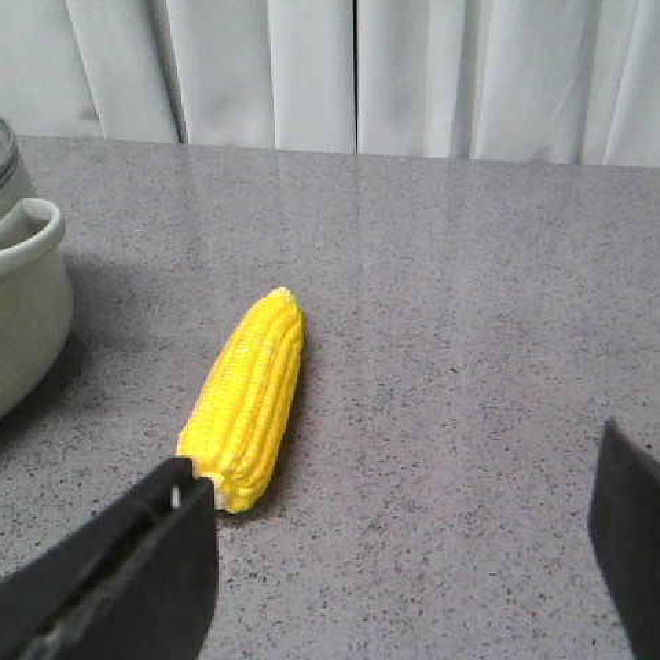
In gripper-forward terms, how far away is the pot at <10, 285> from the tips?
roughly 238 mm
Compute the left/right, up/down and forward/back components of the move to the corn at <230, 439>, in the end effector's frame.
left 81 mm, then down 103 mm, then forward 191 mm
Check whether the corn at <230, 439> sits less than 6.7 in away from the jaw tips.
no
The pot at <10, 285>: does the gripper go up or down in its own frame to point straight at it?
down
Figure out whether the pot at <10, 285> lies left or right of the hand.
left
